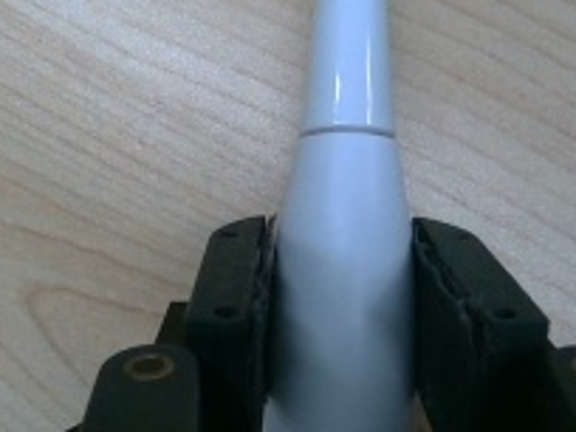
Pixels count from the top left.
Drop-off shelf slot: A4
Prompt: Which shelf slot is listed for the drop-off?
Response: Slot A4

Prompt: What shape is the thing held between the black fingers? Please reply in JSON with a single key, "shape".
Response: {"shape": "long and tapered"}

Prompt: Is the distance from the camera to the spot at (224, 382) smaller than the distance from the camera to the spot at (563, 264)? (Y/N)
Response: Y

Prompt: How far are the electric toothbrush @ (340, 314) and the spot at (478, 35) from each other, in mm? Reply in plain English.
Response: Measured in 3D, the distance from the electric toothbrush @ (340, 314) to the spot at (478, 35) is 63 mm.

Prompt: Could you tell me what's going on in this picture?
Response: Two black gripper fingers are holding a smooth, pale object that narrows toward one end, above a light wood-grain surface.

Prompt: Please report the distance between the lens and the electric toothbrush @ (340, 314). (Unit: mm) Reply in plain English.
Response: The camera sees the electric toothbrush @ (340, 314) at a depth of 81 mm.

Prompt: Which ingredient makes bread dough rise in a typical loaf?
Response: Yeast

